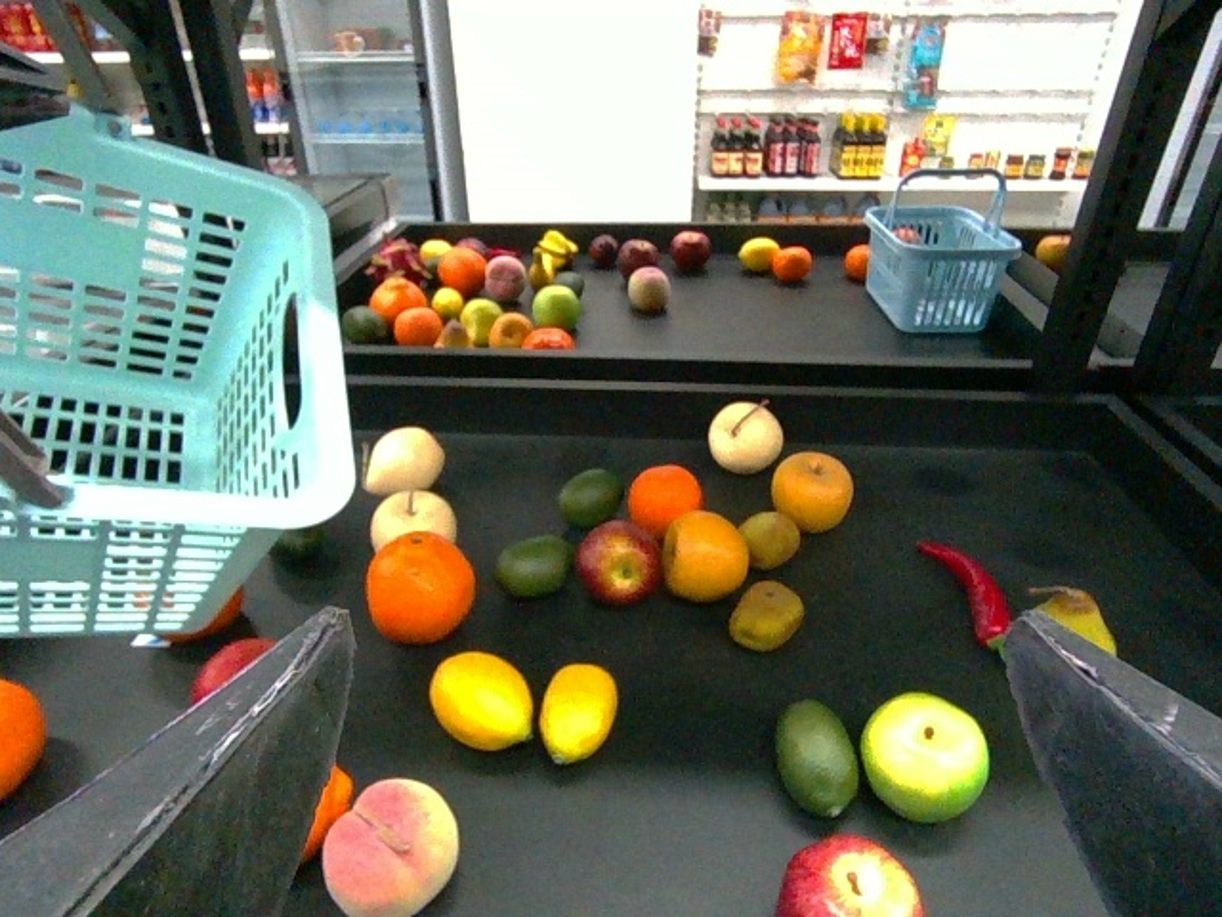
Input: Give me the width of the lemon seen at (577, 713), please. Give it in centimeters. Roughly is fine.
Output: About 6 centimeters.
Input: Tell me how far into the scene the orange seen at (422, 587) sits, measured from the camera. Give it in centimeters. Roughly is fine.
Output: About 66 centimeters.
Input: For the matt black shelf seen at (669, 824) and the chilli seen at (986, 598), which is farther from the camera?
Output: The chilli.
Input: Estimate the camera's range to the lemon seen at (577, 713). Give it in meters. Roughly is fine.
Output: About 0.58 meters.
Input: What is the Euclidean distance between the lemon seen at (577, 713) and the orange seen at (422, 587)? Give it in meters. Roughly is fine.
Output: About 0.18 meters.
